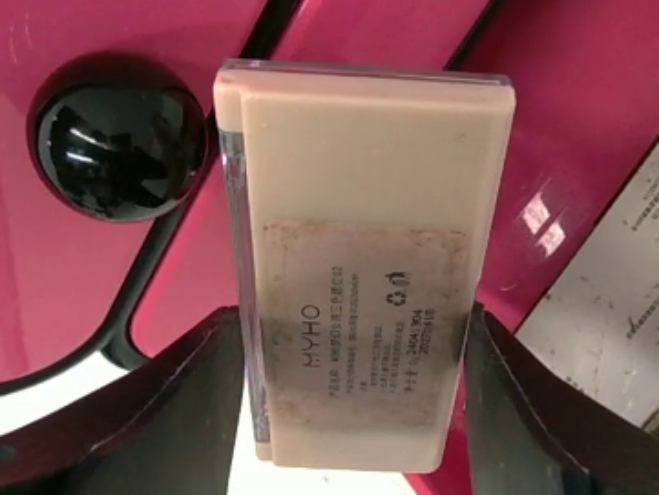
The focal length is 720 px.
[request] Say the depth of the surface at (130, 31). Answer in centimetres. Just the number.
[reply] 12.6
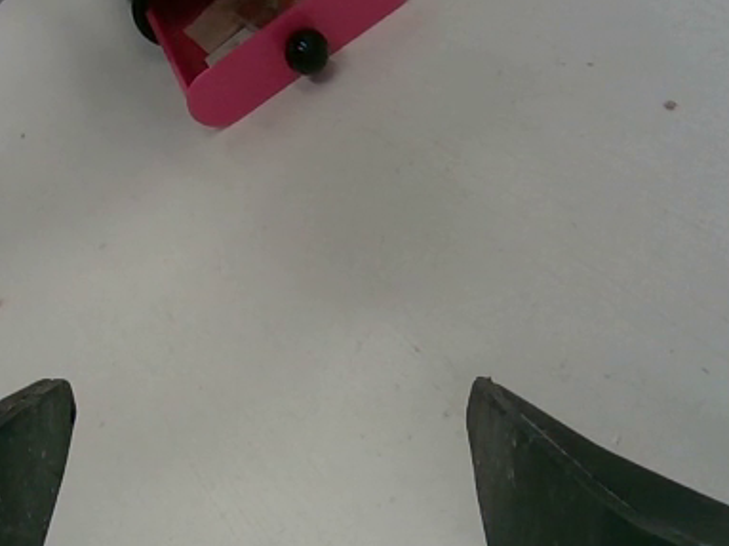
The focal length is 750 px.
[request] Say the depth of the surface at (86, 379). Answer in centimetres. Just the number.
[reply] 47.1
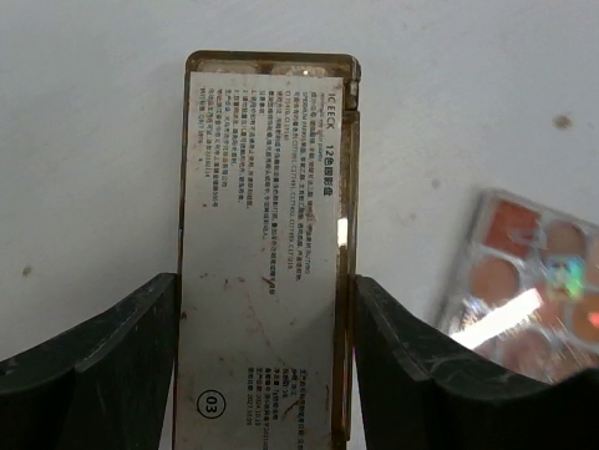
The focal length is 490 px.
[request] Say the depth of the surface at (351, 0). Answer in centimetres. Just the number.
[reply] 18.3
